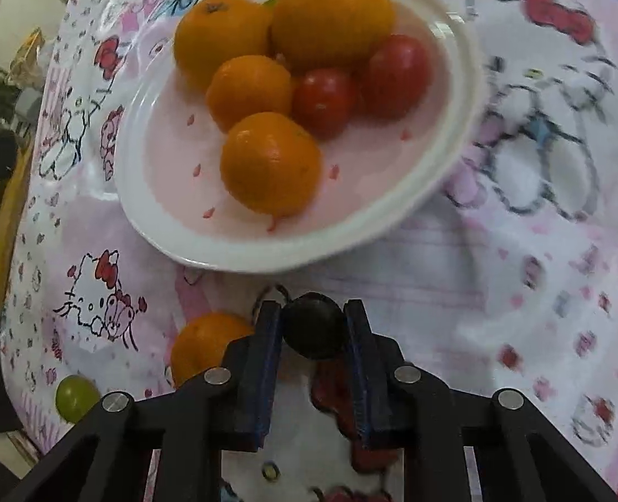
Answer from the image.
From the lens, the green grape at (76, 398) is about 148 mm away.
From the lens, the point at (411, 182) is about 116 mm away.
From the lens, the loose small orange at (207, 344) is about 123 mm away.
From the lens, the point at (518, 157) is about 116 mm away.
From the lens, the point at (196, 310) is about 160 mm away.
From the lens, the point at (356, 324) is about 100 mm away.
